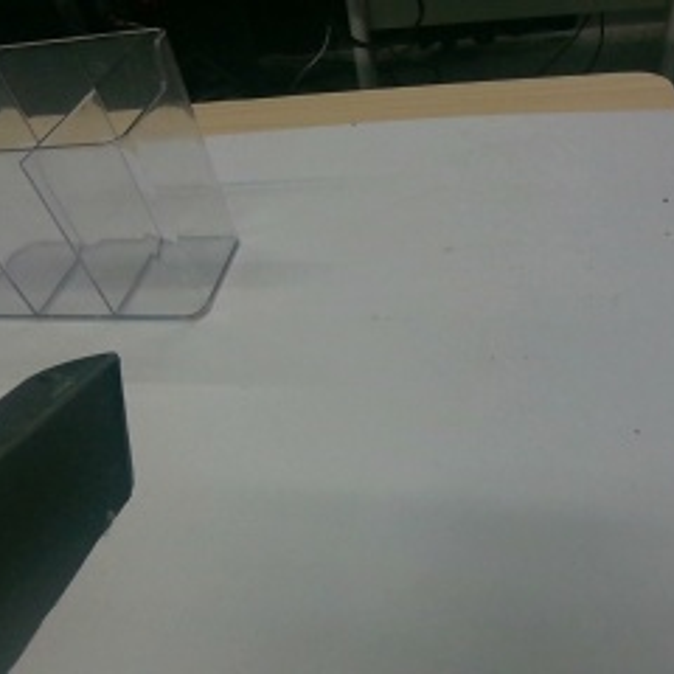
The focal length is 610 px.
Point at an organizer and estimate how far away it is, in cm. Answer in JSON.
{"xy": [37, 175], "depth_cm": 22.8}
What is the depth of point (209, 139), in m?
0.385
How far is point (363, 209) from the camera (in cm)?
30.8
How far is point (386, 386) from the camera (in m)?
0.228
